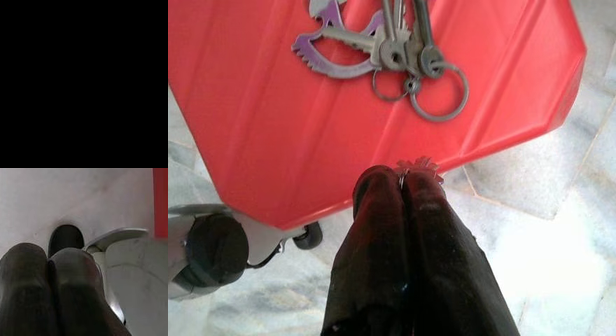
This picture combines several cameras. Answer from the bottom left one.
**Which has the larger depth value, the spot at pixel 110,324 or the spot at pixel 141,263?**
The spot at pixel 141,263.

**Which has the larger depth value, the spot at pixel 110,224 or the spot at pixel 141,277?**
The spot at pixel 110,224.

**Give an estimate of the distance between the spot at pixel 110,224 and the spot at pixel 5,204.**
21.2 centimetres.

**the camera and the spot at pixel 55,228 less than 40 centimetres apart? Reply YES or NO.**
NO.

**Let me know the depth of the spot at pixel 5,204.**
62.0 centimetres.

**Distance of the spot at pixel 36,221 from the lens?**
63.1 centimetres.

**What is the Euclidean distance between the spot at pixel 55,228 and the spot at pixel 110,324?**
57.9 centimetres.

